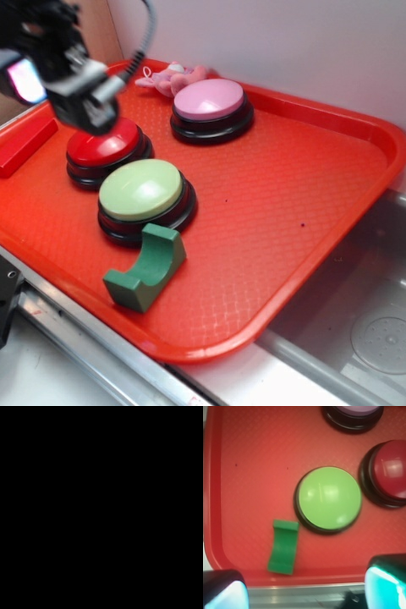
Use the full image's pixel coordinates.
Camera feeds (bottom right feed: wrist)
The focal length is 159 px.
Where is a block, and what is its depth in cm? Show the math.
Pixel: (283, 546)
Edges: (279, 573), (287, 520)
Size in pixels = sqrt((287 - 279)**2 + (573 - 520)**2) = 54 px
Real size ~ 6.4 cm
Depth = focal length * real size / size in pixels = 159 * 6.4 / 54 = 18.8 cm
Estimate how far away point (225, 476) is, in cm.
22.9
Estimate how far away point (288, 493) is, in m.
0.228
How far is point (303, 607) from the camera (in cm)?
21.2
